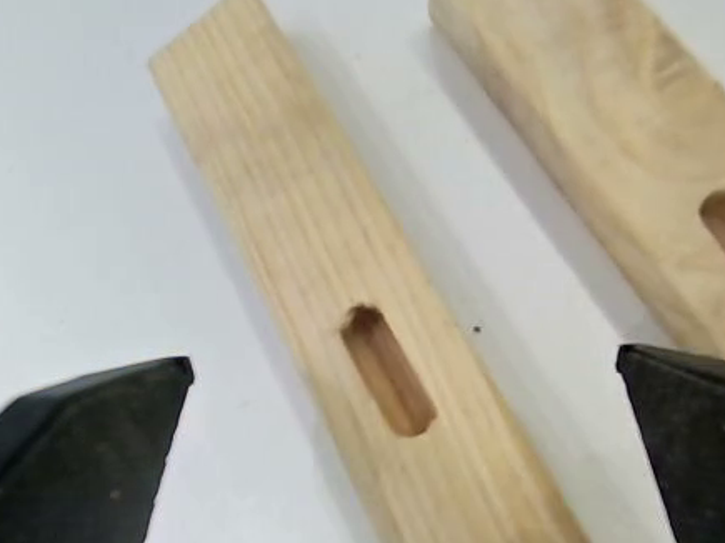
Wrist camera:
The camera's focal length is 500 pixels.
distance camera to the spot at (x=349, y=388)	4.5 inches
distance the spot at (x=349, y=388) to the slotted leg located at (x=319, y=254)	1.4 inches
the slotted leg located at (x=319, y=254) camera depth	5.1 inches
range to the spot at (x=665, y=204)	4.6 inches
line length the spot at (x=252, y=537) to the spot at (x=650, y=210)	4.8 inches
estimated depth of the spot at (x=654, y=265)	4.5 inches
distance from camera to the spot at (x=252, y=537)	4.7 inches
